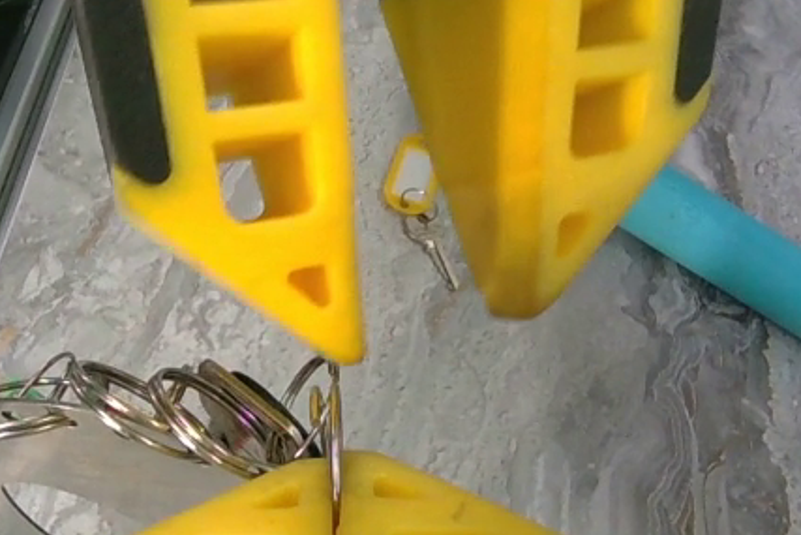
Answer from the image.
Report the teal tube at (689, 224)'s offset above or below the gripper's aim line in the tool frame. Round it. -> down 0.06 meters
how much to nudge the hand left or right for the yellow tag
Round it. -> right 0.04 meters
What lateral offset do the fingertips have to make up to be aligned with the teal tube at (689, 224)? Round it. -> right 0.15 meters
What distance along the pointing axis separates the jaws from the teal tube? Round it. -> 0.21 meters
